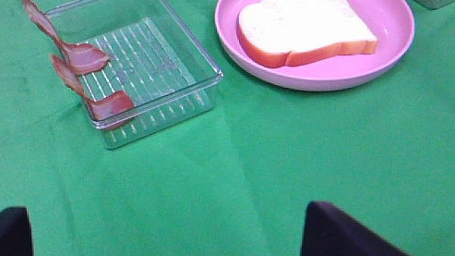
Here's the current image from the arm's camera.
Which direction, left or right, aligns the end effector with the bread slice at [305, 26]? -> right
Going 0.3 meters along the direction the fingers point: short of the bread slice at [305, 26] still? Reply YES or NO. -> YES
